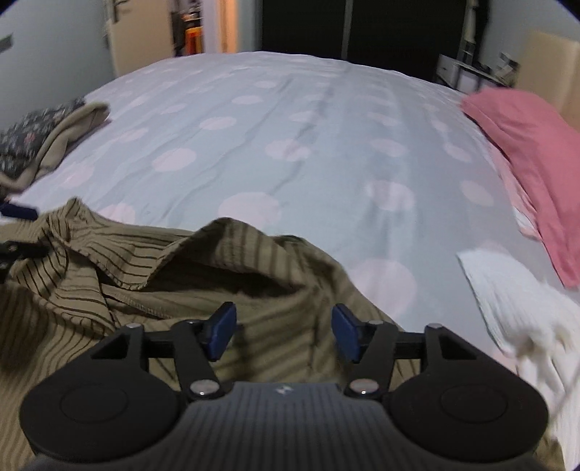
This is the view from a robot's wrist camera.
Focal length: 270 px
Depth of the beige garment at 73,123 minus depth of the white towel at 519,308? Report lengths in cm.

around 22.9 cm

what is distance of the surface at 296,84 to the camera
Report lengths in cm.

around 71.6 cm

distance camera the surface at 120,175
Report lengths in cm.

around 37.3 cm

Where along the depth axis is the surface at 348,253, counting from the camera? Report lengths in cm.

around 29.2 cm

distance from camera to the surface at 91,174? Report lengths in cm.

around 37.6 cm

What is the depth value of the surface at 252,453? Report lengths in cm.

around 3.8 cm

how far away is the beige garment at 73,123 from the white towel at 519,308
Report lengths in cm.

around 84.9 cm

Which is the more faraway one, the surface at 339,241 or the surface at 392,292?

the surface at 339,241

